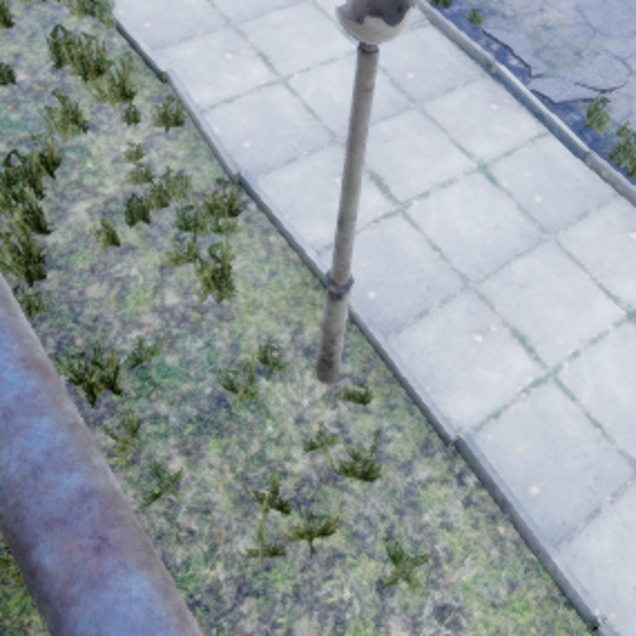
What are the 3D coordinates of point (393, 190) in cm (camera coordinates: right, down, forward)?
(72, -120, 653)

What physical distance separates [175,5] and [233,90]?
4.82 feet

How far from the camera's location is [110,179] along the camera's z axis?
21.3 feet

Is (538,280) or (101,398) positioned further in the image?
(538,280)

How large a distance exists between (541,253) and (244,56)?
12.1 ft

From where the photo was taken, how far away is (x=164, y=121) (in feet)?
22.2

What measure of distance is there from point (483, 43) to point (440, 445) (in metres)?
4.81

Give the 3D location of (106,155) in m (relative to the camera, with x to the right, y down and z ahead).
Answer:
(-1.89, -1.51, 6.62)

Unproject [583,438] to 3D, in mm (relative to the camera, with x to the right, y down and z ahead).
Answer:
(2062, 912, 5403)

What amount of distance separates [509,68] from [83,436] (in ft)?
19.4

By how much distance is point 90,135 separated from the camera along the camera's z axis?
22.1 ft

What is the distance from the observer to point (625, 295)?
239 inches

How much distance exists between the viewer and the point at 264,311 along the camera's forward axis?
19.2 ft

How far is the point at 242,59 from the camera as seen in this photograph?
7377 mm

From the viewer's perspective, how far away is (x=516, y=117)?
23.5 feet

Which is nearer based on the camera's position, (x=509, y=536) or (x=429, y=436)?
(x=509, y=536)

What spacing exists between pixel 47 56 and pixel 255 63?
2.03 meters

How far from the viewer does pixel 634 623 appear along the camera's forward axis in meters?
4.76

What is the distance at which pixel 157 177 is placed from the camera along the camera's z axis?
652cm

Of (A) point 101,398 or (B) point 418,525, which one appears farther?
(A) point 101,398

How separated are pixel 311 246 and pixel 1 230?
7.92 ft

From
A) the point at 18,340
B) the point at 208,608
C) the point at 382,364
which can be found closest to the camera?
the point at 18,340

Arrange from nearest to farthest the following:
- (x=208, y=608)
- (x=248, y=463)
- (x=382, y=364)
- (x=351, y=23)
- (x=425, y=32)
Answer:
(x=351, y=23) → (x=208, y=608) → (x=248, y=463) → (x=382, y=364) → (x=425, y=32)
